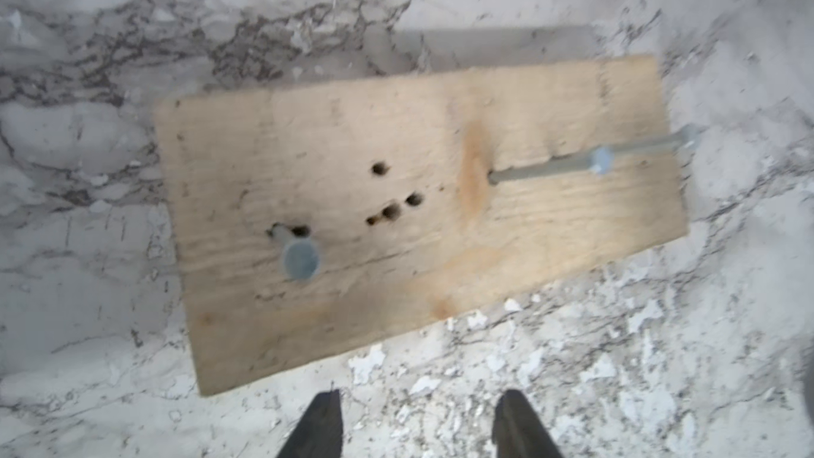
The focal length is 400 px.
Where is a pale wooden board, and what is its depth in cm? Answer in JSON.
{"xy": [265, 155], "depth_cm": 12.0}
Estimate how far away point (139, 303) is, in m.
0.139
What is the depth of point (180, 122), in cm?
11.3
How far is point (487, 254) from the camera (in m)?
0.144
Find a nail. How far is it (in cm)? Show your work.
Position in the image: (300, 259)
Edge pixels: (288, 228), (307, 279)
Span in the image = sqrt((307 - 288)^2 + (279 - 228)^2) = 54 px
Physical span: about 1.6 cm
Distance = focal length * physical span / span in the image = 400 * 1.6 / 54 = 11.9 cm
